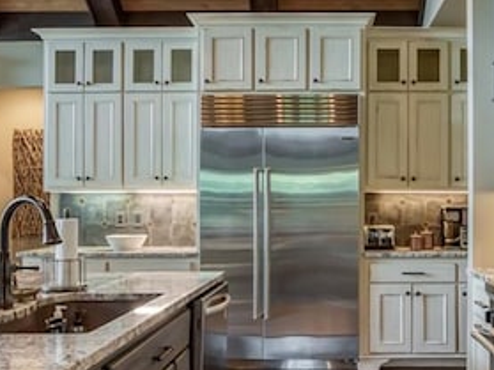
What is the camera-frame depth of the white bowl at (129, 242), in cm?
482.4
